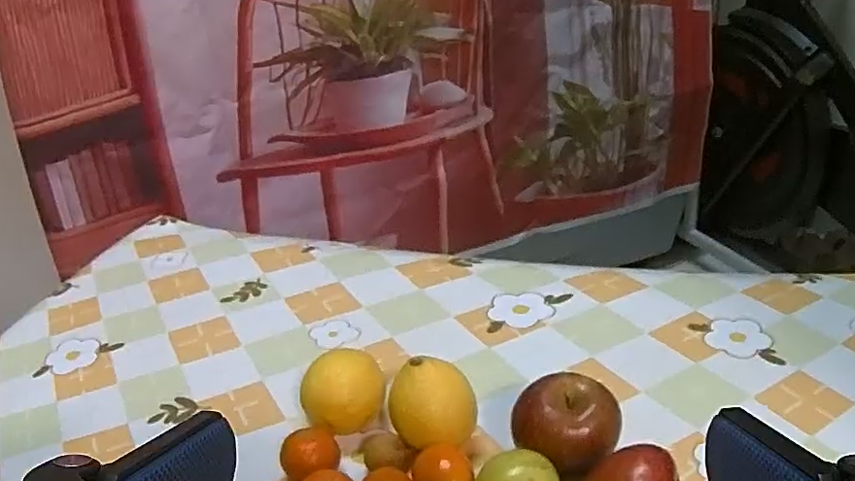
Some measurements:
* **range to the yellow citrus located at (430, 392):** 0.427 m
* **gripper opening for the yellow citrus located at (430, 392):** 0.053 m
